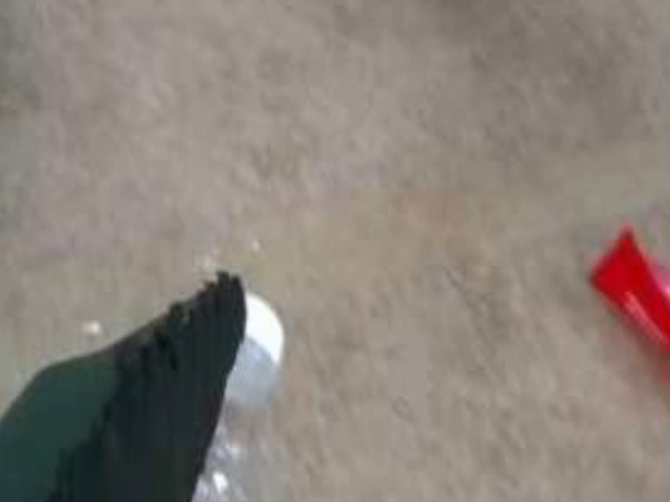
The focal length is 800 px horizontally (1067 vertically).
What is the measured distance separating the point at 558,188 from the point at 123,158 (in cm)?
23.8

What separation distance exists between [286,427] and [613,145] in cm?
27.4

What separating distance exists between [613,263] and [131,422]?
14.70 inches

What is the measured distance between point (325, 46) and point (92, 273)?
6.64 inches

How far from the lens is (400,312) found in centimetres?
39.3

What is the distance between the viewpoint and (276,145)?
42.9 cm

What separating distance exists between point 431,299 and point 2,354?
0.19 meters

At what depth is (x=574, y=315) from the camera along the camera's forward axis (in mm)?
422

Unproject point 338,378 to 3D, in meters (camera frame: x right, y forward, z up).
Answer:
(0.003, 0.366, -0.044)

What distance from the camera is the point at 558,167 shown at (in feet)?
1.56

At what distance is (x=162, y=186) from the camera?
405 millimetres

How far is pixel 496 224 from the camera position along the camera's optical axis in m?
0.44

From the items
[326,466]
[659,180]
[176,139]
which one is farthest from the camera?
[659,180]

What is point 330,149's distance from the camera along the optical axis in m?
0.43

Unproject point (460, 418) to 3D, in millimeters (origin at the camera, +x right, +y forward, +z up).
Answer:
(61, 376, -60)

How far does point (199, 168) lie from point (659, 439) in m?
0.26

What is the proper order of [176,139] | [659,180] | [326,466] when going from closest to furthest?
[326,466]
[176,139]
[659,180]

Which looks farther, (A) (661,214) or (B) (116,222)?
(A) (661,214)

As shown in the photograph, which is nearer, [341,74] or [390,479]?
[390,479]

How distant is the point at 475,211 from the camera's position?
0.44 meters

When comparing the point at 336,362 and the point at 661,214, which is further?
the point at 661,214

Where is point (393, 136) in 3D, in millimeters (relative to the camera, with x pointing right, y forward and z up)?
(35, 451, 48)

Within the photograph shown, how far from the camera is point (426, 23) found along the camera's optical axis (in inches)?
20.02
